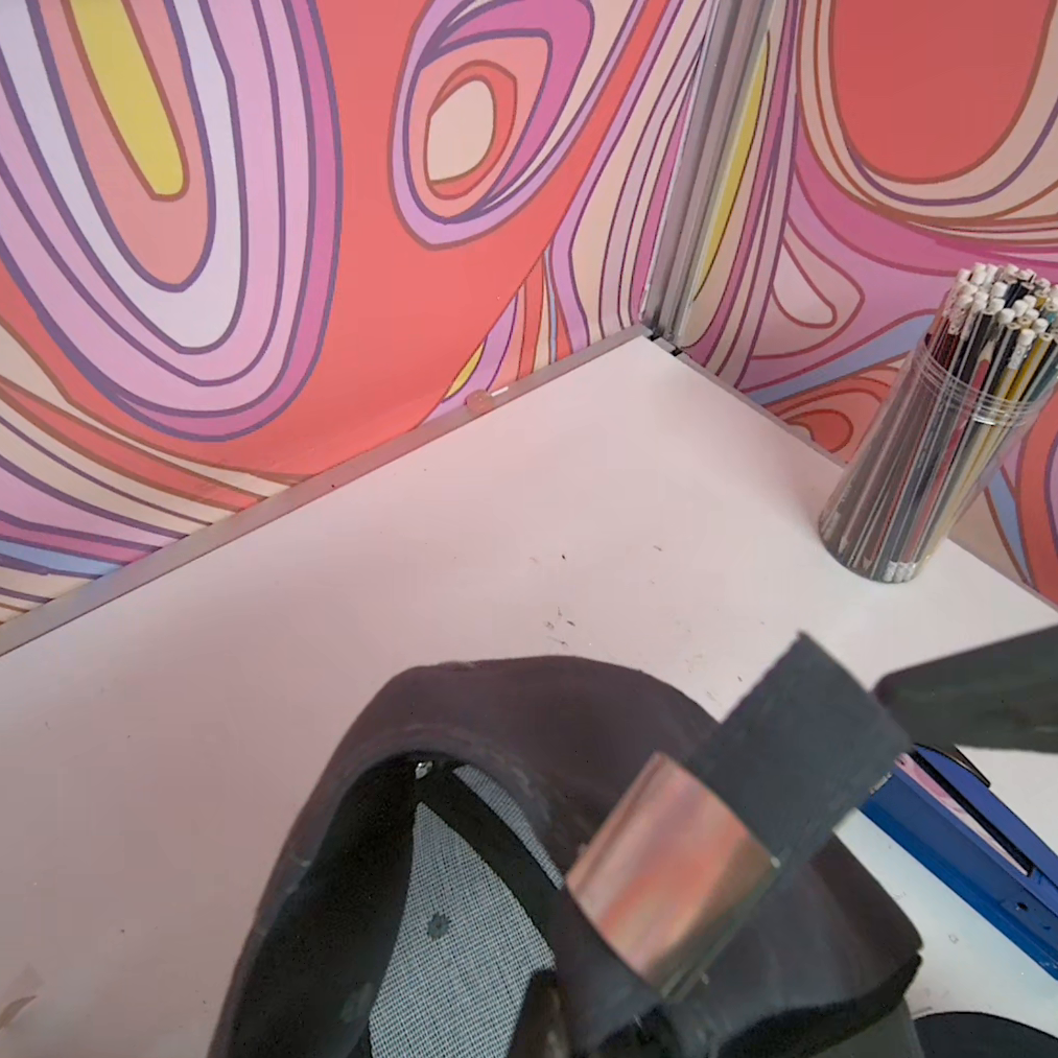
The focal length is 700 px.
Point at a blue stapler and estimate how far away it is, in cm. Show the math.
Pixel: (938, 812)
Opposite edges: (973, 906), (1035, 834)
Span in pixels = sqrt((1035 - 973)**2 + (906 - 834)**2) = 95 px
Actual span ~ 4.9 cm
Depth = focal length * actual span / span in pixels = 700 * 4.9 / 95 = 36.1 cm
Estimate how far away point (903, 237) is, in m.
0.56
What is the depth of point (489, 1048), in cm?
16.7
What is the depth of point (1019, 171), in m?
0.49
